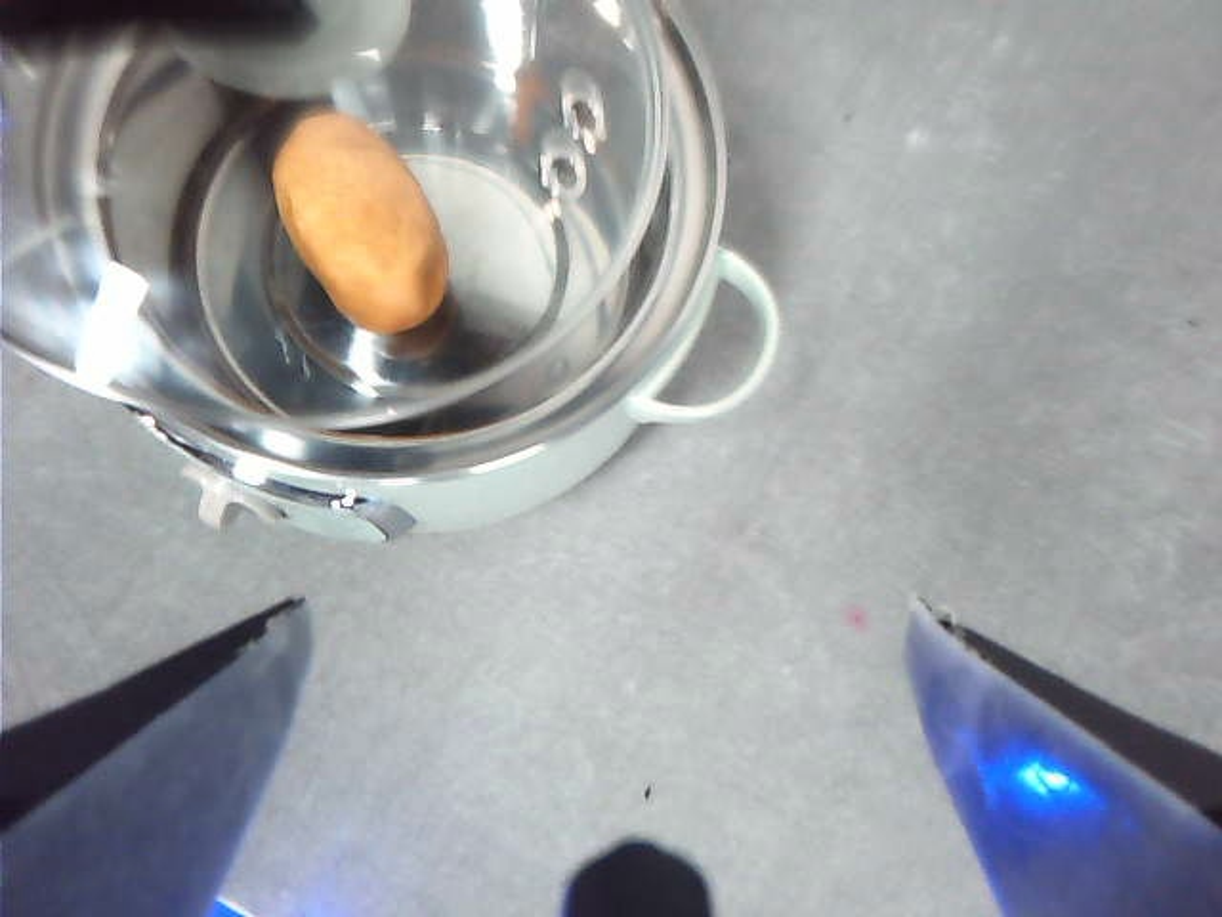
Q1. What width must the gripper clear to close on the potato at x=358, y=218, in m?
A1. My estimate is 0.052 m.

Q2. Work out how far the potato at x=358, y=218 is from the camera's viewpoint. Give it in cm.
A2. Approximately 32.3 cm.

